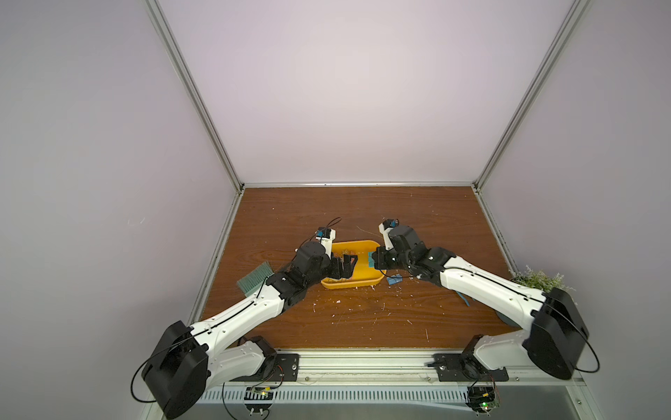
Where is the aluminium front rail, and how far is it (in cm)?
(366, 367), 75.9 cm
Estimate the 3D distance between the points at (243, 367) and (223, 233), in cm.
67.4
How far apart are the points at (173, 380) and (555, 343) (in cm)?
60.9
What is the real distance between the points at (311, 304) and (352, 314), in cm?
14.4
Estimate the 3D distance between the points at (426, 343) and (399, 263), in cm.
31.8
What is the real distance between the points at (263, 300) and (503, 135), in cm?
109.7
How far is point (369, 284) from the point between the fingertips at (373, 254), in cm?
14.2
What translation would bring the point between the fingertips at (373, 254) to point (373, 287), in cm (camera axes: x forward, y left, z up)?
7.9, -0.9, -13.1
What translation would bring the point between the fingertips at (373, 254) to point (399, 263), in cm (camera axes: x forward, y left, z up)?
-15.4, -5.2, 0.5
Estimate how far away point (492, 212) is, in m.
1.178
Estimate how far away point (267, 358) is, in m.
0.645
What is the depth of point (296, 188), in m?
1.236
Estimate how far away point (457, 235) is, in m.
1.087
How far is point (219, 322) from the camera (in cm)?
46.7
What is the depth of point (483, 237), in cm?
107.7
